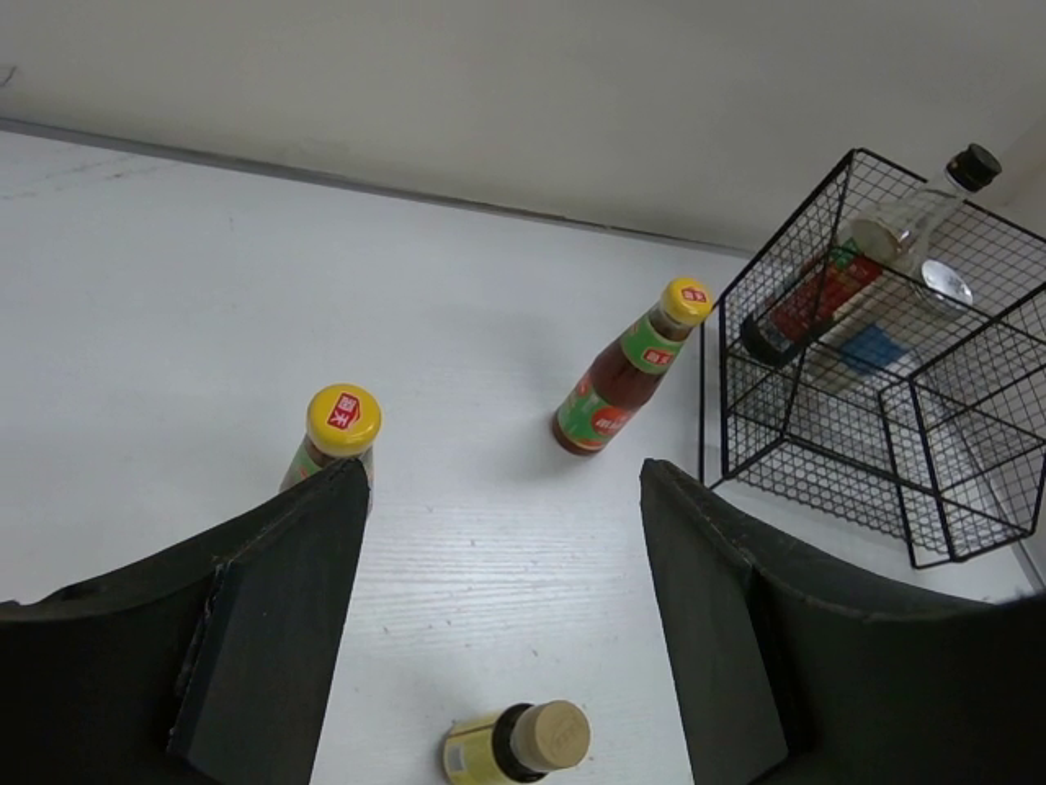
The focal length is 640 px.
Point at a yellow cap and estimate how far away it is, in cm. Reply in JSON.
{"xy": [344, 424], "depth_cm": 28.4}
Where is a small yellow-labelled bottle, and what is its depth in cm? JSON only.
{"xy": [525, 743], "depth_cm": 28.9}
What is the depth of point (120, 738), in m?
0.063
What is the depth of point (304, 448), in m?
0.309
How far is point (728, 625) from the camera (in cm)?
8.6
